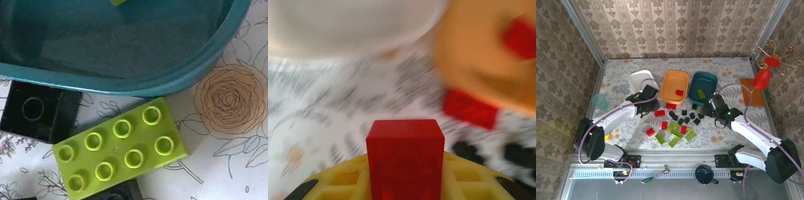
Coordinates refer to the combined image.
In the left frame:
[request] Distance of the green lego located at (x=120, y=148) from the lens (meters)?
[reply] 0.178 meters
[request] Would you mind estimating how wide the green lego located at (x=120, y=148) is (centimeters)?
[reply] 3.2 centimeters
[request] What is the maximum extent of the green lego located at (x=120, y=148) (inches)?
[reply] 2.5 inches
